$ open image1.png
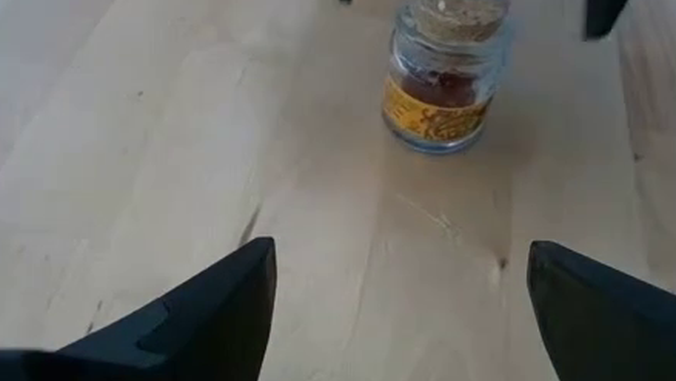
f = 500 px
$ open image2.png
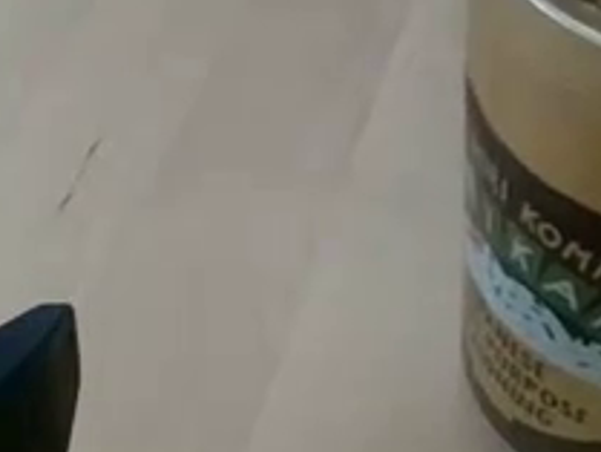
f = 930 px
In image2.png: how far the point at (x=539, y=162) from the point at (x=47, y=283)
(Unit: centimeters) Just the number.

14

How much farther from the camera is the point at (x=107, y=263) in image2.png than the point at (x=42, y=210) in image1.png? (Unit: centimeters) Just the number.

4

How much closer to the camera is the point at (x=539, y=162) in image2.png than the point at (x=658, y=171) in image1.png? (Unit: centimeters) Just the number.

8

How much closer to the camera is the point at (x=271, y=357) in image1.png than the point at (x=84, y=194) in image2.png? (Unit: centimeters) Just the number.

8

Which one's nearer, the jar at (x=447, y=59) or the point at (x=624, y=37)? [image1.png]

jar at (x=447, y=59)

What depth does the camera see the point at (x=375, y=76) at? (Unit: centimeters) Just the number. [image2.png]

24

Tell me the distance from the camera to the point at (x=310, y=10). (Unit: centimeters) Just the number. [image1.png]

23

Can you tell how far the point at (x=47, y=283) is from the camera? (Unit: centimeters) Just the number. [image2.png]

21

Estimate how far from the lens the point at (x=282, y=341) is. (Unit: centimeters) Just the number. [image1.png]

15

